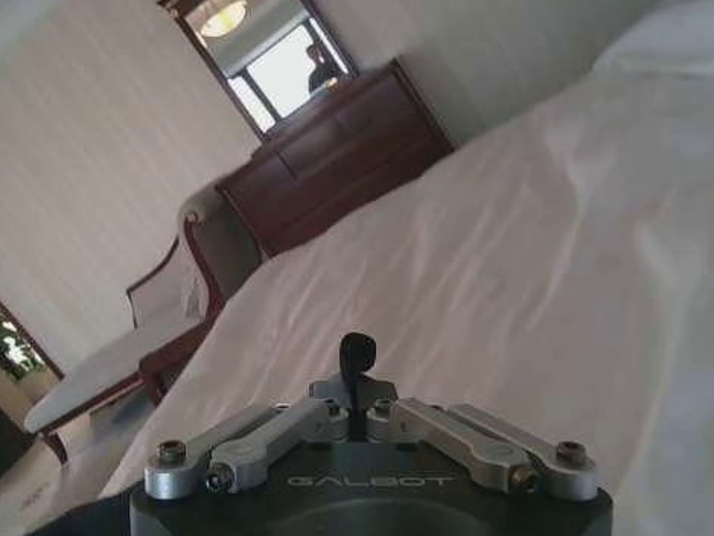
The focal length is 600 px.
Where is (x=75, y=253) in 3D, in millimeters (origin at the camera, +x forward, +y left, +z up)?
(3980, 1937, 99)

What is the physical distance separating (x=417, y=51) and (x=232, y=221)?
142.7 centimetres

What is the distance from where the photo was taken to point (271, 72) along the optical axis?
133.39 inches

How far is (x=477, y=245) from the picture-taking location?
2.891ft

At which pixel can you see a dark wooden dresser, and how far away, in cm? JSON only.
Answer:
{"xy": [335, 175], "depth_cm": 310.1}

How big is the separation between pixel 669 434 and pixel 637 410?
0.118 ft

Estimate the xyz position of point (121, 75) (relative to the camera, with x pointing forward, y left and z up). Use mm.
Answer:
(3501, 1432, 1170)

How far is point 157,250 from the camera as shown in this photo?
3.91m

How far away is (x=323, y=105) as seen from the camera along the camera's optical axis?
9.851ft

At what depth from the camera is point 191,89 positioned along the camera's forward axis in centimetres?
349.5

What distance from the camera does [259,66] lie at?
337.7 centimetres

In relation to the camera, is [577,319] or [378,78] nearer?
[577,319]

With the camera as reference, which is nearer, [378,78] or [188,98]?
[378,78]

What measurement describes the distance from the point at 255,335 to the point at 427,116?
2012 mm

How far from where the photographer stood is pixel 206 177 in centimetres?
368.9

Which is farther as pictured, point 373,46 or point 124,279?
point 124,279

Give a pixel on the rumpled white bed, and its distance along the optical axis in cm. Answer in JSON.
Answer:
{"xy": [571, 267], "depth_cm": 65.7}

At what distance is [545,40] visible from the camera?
3.23 metres

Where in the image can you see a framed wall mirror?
(259, 29)

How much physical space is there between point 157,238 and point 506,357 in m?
3.62
